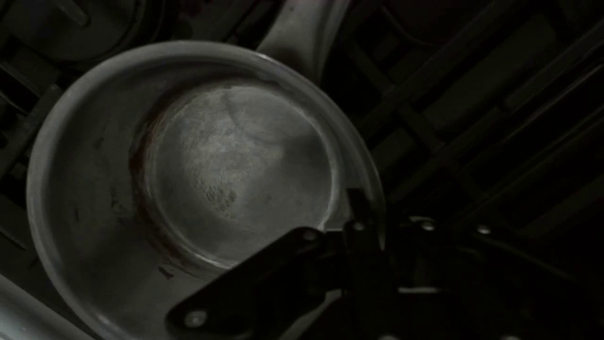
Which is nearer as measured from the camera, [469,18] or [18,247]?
[469,18]

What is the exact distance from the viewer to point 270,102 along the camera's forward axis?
0.191 m

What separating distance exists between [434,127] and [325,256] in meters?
0.144

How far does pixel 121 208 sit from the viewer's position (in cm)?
19.0

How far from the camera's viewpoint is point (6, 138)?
25.8 centimetres

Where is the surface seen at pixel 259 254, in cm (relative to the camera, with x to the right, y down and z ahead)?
(-1.4, 2.7, 11.1)

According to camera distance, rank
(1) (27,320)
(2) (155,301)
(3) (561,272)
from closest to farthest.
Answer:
1. (3) (561,272)
2. (2) (155,301)
3. (1) (27,320)

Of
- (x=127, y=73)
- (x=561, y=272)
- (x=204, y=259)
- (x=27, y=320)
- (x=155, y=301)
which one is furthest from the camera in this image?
(x=27, y=320)

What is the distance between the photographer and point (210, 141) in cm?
20.7

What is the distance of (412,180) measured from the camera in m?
0.231

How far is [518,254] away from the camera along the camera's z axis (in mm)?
109

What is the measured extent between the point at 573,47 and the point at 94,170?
269 millimetres

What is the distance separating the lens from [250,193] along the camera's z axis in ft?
0.726

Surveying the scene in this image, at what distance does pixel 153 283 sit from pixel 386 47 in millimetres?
200

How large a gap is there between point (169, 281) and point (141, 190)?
0.185ft

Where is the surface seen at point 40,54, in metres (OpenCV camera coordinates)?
(-0.184, -0.082, 0.242)

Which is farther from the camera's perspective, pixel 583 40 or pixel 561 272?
pixel 583 40

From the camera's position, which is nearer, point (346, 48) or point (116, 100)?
point (116, 100)

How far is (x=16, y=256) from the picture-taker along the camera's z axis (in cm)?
26.2

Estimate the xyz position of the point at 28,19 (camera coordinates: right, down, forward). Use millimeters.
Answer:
(-182, -100, 229)

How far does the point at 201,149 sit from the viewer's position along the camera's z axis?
0.209m

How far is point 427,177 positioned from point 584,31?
121mm

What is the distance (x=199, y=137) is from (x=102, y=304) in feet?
0.324
